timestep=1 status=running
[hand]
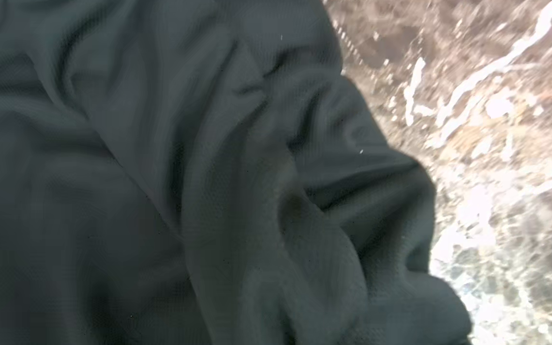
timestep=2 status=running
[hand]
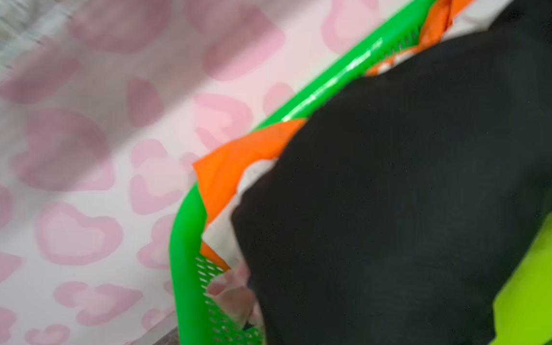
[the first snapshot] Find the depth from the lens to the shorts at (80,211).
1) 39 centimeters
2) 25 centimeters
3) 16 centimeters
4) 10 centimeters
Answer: 3)
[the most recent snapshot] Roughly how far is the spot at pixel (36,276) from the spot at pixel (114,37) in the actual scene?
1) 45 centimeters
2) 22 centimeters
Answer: 2)
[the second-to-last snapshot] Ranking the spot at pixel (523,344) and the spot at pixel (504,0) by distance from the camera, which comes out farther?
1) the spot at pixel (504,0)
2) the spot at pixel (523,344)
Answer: 1)
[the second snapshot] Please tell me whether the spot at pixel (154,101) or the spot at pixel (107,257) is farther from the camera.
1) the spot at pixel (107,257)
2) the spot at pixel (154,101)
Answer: 1)
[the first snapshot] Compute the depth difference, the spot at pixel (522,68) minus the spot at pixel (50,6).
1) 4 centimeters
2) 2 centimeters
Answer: 1)
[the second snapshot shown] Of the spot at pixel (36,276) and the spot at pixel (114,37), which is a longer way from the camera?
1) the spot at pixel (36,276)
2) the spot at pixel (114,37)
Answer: 1)
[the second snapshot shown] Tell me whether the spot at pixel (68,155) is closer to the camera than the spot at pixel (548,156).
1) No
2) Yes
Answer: 1)
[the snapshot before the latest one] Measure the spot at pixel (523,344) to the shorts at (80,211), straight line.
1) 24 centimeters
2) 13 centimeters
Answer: 1)
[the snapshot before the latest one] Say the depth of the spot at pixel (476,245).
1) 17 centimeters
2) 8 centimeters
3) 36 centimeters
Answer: 1)
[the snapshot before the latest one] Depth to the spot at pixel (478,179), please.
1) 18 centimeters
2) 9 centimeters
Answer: 1)
